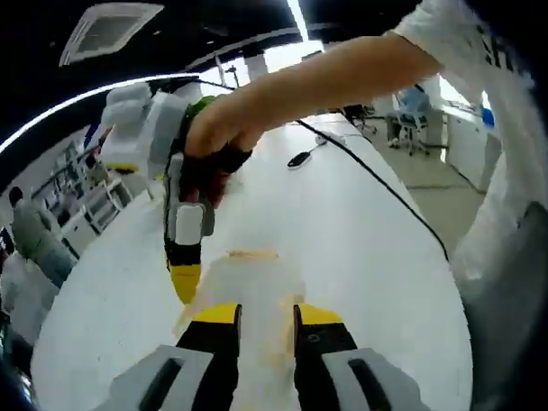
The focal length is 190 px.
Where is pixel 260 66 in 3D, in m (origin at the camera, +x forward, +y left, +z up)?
(4.536, 0.352, 4.136)

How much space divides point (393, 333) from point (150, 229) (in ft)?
2.31

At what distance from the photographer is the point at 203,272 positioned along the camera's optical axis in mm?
329

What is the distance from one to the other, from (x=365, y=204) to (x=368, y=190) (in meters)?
0.06

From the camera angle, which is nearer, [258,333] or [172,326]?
[258,333]

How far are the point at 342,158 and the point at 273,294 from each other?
499 millimetres

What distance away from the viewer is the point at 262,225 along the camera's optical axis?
15.81 inches

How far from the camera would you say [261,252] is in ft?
1.09

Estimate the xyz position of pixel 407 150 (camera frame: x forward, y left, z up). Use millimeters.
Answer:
(2285, -2031, 868)

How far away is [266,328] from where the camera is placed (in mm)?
210

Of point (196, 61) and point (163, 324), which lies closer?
point (163, 324)

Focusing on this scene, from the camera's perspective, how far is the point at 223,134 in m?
0.14

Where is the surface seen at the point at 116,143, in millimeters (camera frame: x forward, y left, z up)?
(106, 123, 51)

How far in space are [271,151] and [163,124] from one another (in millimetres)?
764

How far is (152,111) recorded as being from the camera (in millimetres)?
114

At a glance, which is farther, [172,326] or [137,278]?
[137,278]

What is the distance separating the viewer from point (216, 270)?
32.2cm

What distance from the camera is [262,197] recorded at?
503 millimetres

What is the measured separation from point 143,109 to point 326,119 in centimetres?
140.2

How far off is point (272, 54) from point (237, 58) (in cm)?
111.4

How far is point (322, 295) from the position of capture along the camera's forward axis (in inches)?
9.14

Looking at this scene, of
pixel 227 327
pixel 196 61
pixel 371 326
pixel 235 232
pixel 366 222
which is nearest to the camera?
pixel 227 327

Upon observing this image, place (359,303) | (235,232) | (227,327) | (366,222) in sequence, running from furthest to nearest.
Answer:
(235,232)
(366,222)
(359,303)
(227,327)
